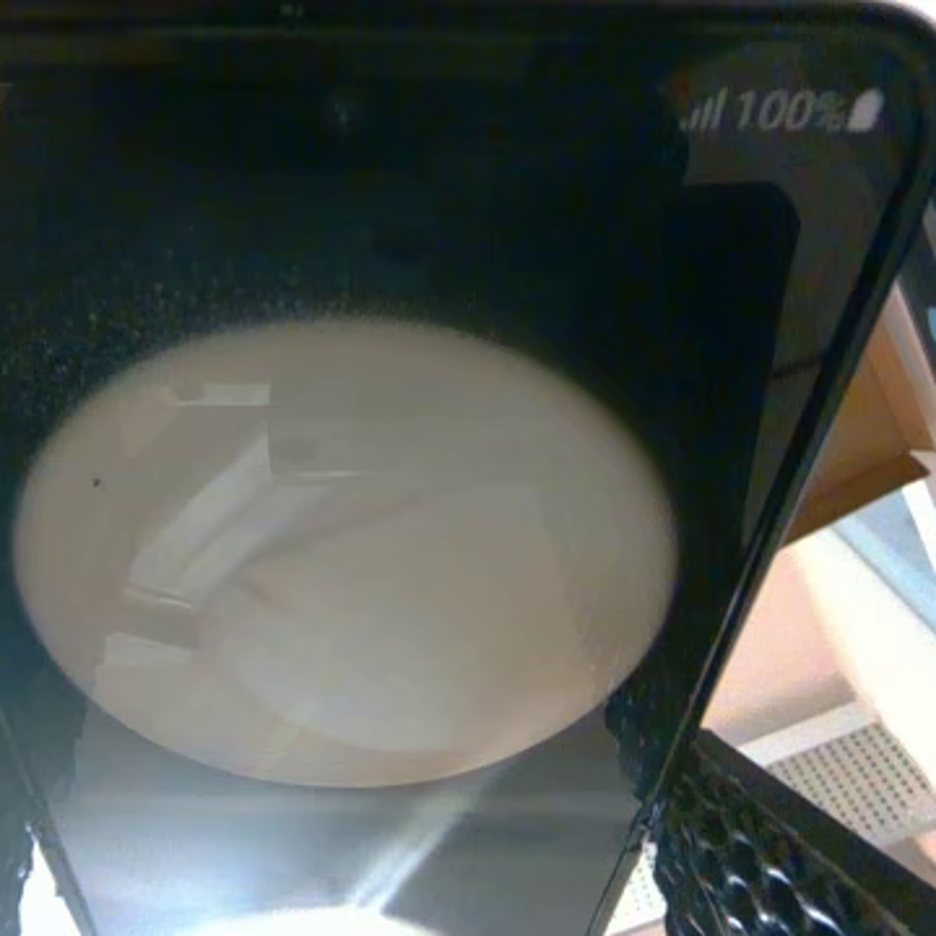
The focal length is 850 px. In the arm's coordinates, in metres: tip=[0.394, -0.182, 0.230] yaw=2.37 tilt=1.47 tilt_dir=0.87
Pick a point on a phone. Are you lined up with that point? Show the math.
Phone: pixel (347, 302)
Spot straight below the gripper: (348, 767)
Error right in the picture: about 0.030 m
Error up in the picture: about 0.015 m
Picture right, in the arm's axes = (cos(yaw), sin(yaw)) = (cos(2.37), sin(2.37)) = (-0.717, 0.697)
Picture up, in the arm's axes = (-sin(yaw), cos(yaw)) = (-0.697, -0.717)
Move = error right * picture right + error up * picture up = 0.030 * (-0.717, 0.697) + 0.015 * (-0.697, -0.717) = (-0.032, 0.010) m
New position = tip + move = (0.394, -0.182) + (-0.032, 0.010) = (0.362, -0.172) m
Length of the move = sqrt((-0.032)^2 + 0.010^2) = 0.034 m
Lined up (within 0.02 m)? 0.034 >= 0.02, so no
